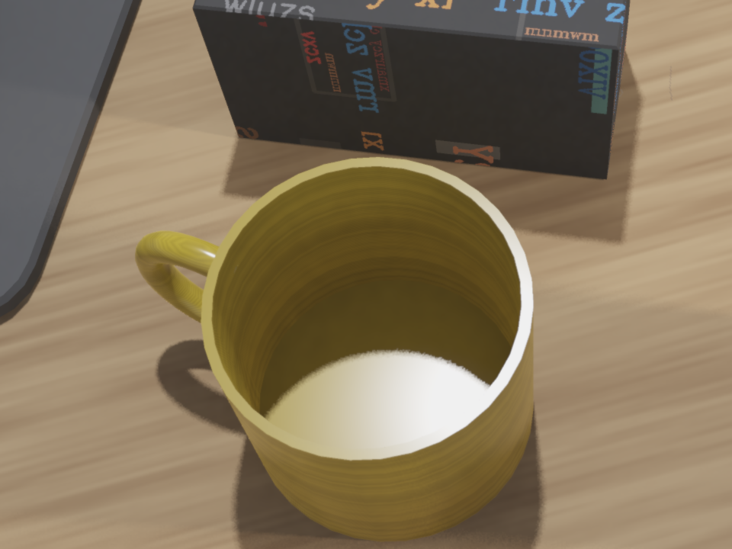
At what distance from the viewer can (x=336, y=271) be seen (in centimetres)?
45.4

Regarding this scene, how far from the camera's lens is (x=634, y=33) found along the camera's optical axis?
50.5cm

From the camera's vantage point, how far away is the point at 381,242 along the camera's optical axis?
443 mm

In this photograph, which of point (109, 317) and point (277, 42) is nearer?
point (277, 42)

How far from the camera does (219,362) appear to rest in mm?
378

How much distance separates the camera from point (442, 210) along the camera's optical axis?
41.2 centimetres

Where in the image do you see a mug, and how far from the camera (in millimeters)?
(367, 341), 458 millimeters

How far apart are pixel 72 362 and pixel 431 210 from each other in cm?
14.0

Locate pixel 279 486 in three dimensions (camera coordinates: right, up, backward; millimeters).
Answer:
(-27, -66, -433)

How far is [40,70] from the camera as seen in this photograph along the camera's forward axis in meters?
0.515

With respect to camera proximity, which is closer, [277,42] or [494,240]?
[494,240]

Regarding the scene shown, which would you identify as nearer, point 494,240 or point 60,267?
point 494,240

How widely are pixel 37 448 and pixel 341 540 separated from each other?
107mm

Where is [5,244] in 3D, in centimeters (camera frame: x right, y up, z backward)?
(-12.6, 1.0, -48.3)

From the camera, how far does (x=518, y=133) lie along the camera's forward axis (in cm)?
46.3

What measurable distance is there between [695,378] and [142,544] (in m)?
0.184

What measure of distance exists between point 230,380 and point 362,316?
8.4 centimetres

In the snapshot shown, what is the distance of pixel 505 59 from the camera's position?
1.400 ft
